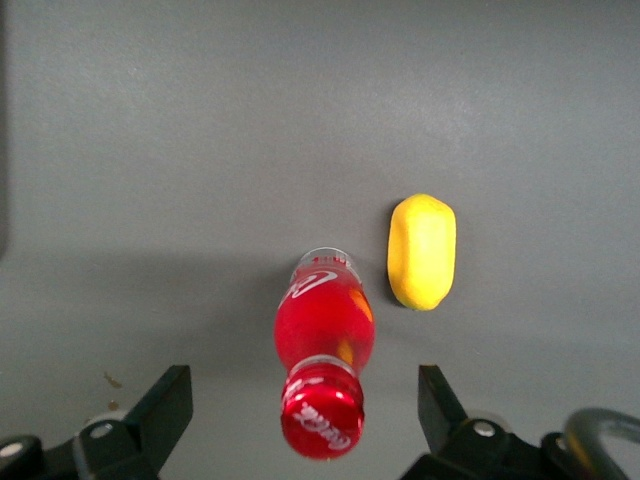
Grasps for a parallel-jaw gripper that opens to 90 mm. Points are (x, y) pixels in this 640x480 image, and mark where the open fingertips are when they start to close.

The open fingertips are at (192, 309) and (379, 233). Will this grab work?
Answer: No

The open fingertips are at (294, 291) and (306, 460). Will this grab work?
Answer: Yes

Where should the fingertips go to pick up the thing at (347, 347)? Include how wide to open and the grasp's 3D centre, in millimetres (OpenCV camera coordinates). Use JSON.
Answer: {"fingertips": [[259, 363], [388, 363]], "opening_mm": 50, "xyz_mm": [0, 48, 149]}

